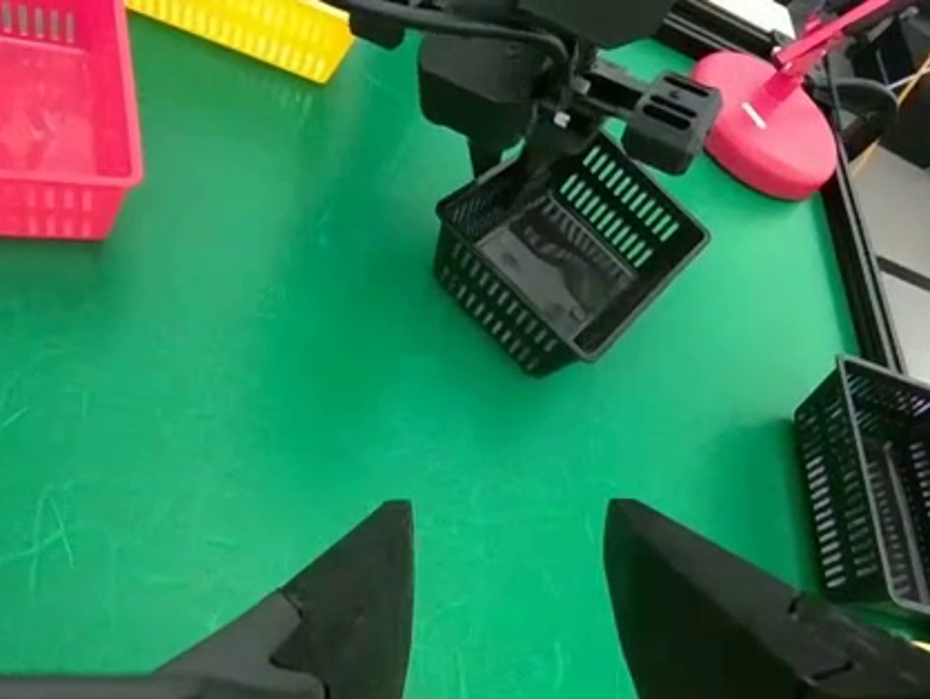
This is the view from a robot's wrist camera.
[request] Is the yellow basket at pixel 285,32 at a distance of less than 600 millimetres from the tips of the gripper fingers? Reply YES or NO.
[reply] YES
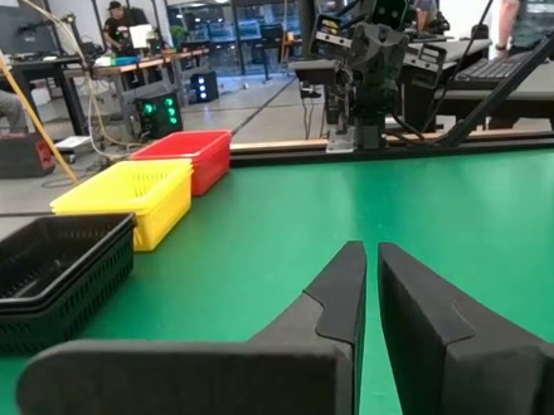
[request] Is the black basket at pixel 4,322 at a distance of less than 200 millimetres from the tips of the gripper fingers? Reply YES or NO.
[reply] NO
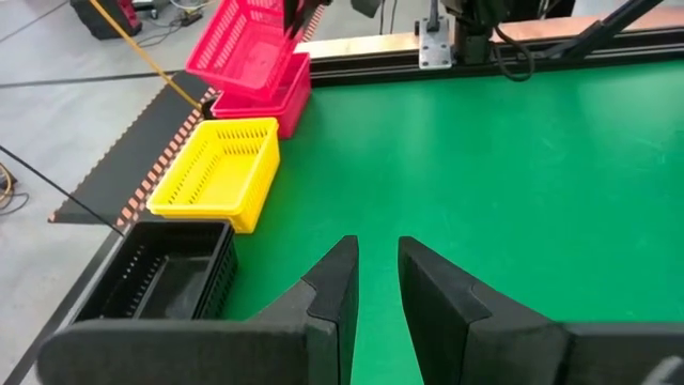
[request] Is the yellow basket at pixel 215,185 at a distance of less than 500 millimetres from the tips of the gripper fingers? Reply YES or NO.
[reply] YES
